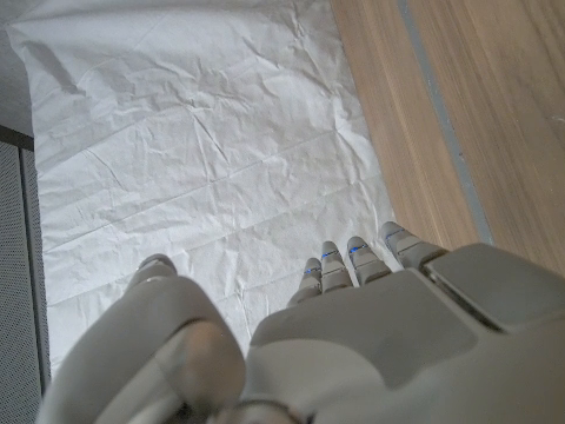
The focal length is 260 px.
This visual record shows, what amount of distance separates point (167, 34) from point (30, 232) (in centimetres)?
124.2

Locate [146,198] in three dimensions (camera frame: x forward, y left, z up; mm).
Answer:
(614, 320, 28)

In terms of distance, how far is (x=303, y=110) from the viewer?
1.880ft

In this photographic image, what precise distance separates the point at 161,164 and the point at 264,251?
315mm

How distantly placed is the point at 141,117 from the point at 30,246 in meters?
1.14

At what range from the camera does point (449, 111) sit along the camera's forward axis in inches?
9.64

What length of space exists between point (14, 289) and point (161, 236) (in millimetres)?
1106

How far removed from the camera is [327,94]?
1.842 feet

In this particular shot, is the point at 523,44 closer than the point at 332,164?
Yes

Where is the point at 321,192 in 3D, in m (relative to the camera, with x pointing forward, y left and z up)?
(0.541, -0.081, 0.036)

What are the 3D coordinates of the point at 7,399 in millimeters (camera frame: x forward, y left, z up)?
(1010, 1102, -693)

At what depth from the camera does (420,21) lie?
10.03 inches

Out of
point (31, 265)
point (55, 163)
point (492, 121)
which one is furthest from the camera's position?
point (31, 265)

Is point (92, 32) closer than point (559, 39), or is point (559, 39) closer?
point (559, 39)

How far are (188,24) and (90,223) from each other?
50.8 cm

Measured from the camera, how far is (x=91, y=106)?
696mm

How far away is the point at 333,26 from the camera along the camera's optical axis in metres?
0.58

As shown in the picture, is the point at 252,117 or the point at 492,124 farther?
the point at 252,117

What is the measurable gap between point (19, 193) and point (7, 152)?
7.50 inches

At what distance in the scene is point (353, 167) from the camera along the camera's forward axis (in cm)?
53.8

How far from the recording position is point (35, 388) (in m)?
1.11

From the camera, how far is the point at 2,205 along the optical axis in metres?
1.20

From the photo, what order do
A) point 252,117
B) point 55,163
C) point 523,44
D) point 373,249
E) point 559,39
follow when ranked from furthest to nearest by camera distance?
point 55,163 > point 252,117 > point 373,249 > point 523,44 > point 559,39
